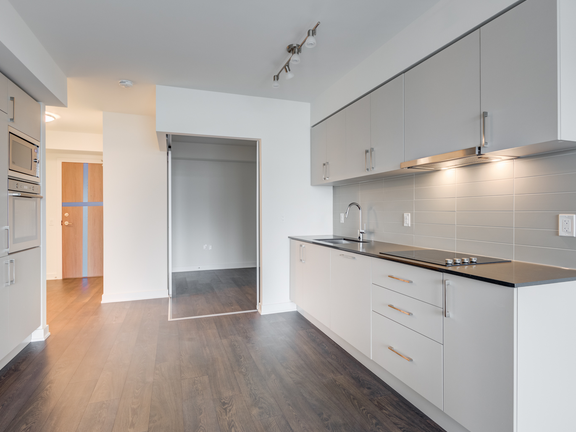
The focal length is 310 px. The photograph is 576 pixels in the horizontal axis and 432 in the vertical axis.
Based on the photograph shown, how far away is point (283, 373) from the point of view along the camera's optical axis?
234 cm

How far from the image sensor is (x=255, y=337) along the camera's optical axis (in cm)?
303

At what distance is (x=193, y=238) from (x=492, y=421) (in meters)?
5.82

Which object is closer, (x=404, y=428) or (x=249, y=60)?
(x=404, y=428)

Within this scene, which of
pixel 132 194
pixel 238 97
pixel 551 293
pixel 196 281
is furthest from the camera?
pixel 196 281

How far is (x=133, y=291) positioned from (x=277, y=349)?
2.58 m

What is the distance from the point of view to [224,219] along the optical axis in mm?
6683

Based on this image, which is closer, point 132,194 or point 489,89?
point 489,89

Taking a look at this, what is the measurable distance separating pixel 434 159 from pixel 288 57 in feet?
5.35

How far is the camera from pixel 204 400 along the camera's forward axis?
78.3 inches

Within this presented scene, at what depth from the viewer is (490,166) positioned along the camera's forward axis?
204 cm

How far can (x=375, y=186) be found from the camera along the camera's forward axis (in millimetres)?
3192

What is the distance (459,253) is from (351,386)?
46.6 inches

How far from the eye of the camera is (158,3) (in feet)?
6.72

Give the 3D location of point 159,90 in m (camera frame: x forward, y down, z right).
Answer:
(3.31, -1.34, -1.38)

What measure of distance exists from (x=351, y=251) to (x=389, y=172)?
704 mm

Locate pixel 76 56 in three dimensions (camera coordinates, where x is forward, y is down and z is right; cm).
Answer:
(268, -140, -185)

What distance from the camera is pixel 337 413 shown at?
189 cm

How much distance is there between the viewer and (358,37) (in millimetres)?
2508

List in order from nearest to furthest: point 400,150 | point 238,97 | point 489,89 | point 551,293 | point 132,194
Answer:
point 551,293 < point 489,89 < point 400,150 < point 238,97 < point 132,194

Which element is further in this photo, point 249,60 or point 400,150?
point 249,60

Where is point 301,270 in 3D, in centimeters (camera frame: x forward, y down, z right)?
(355, 61, 14)

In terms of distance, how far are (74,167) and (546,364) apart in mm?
6809
